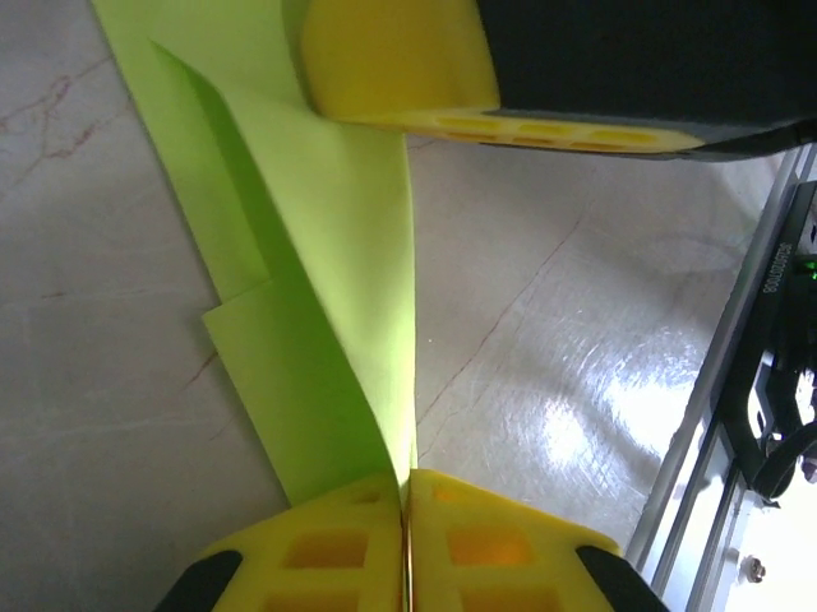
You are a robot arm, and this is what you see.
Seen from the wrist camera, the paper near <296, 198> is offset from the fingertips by 2 cm left.
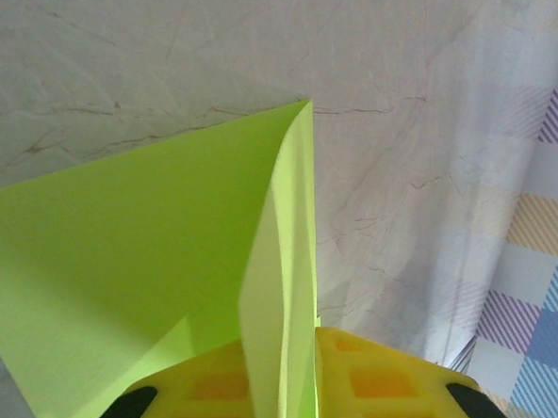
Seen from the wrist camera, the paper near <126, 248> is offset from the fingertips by 4 cm left.
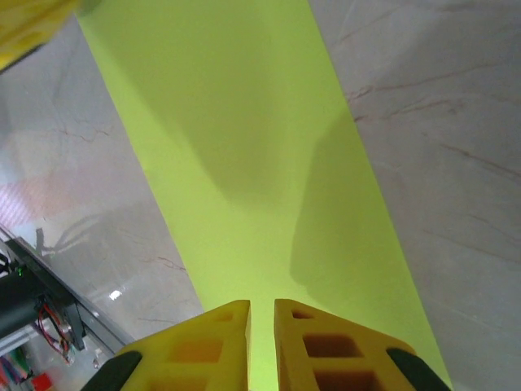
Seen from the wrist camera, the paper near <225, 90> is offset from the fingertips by 1 cm left.
